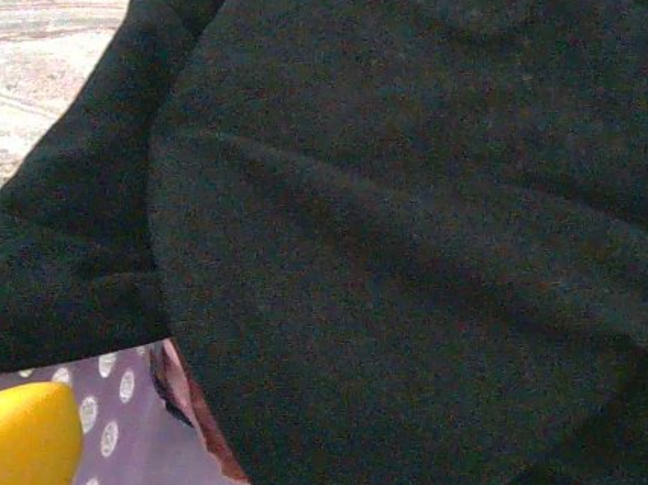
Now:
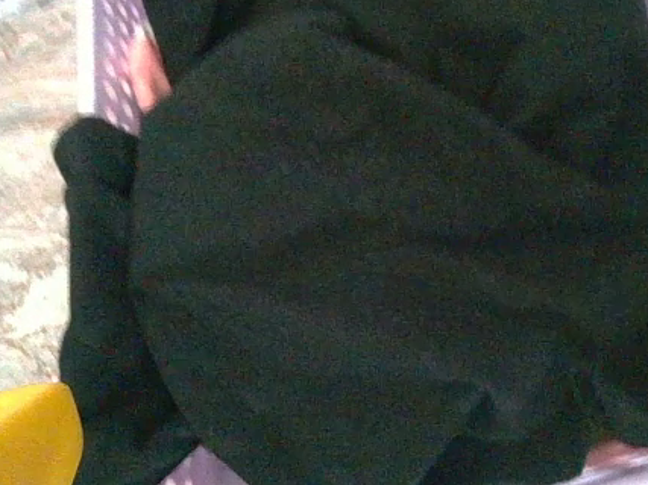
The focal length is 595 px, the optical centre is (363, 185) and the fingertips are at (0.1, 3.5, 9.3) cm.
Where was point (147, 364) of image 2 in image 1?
[137, 203]
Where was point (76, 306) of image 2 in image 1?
[79, 105]
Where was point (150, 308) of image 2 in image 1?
[171, 145]
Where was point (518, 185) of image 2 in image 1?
out of view
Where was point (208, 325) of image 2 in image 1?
[236, 179]
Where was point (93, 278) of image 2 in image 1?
[115, 81]
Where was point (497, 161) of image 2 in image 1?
out of view
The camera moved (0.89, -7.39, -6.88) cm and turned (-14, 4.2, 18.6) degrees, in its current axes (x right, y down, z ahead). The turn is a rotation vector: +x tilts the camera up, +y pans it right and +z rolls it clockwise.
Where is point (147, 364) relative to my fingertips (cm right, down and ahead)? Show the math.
In image 1: (137, 203)
Lens distortion: small
Corrected for the turn = (137, 203) rotated by (14, -4.2, -18.6) degrees = (79, 139)
Disparity in y = 139 - 364 = -225 px
Pixels from centre = 139 - 185 = -46 px
Depth = (focal length * move down - pixels from centre * move ahead) / disparity = (595 * (-7.39) - (-46) * (-6.88)) / (-225) = (-4397.05 - 316.48) / (-225) = -4713.53 / (-225) = 20.9 cm
Right of the camera = (x - centre x) * depth / focal length = (147 - 363) * 20.9 / 595 = -7.6 cm
Down from the camera = (y - centre y) * depth / focal length = (364 - 185) * 20.9 / 595 = 6.3 cm
From the fingertips = (right, down, depth) - fingertips = (-7.6, 6.3, 20.9) - (0.1, 3.5, 9.3) = (-7.7, 2.8, 11.6) cm
Would closing now pinch that exact spot? no
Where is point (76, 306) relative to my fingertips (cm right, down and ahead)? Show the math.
In image 1: (79, 105)
Lens distortion: small
Corrected for the turn = (79, 105) rotated by (14, -4.2, -18.6) degrees = (-27, 59)
Disparity in y = 59 - 306 = -247 px
Pixels from centre = 59 - 185 = -126 px
Depth = (focal length * move down - pixels from centre * move ahead) / disparity = (595 * (-7.39) - (-126) * (-6.88)) / (-247) = (-4397.05 - 866.88) / (-247) = -5263.93 / (-247) = 21.3 cm
Right of the camera = (x - centre x) * depth / focal length = (76 - 363) * 21.3 / 595 = -10.3 cm
Down from the camera = (y - centre y) * depth / focal length = (306 - 185) * 21.3 / 595 = 4.3 cm
From the fingertips = (right, down, depth) - fingertips = (-10.3, 4.3, 21.3) - (0.1, 3.5, 9.3) = (-10.4, 0.8, 12.0) cm
Would closing now pinch that exact spot? no
